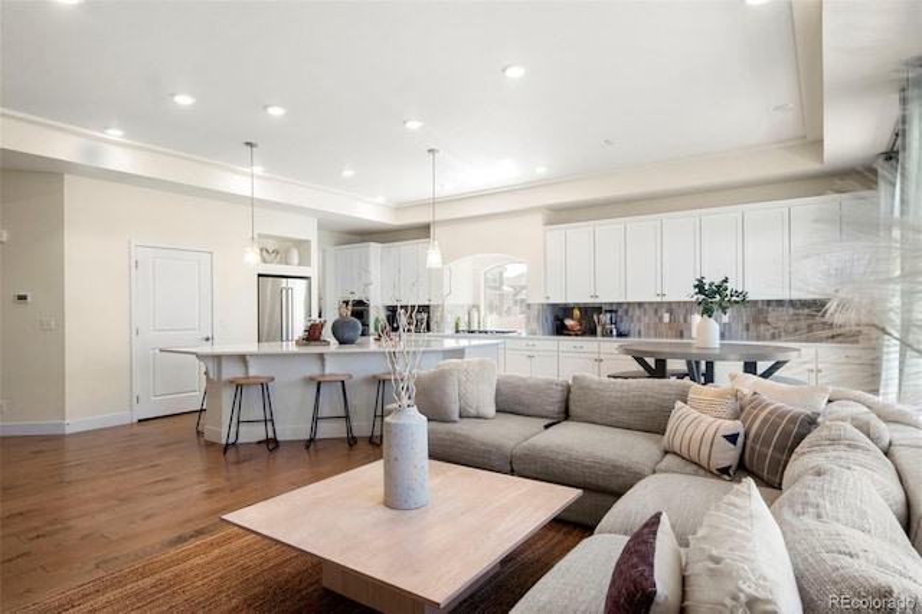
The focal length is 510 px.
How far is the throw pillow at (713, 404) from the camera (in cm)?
285.9
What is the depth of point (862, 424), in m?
1.974
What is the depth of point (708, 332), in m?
4.551
